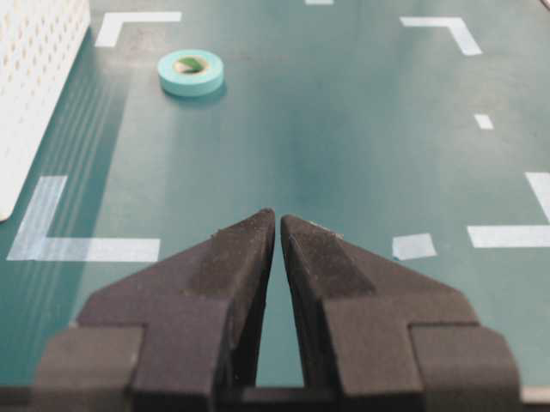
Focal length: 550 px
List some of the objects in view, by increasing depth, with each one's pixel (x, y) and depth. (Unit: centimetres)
white perforated plastic basket: [40, 40]; 38.0 cm
teal tape roll: [176, 78]; 43.9 cm

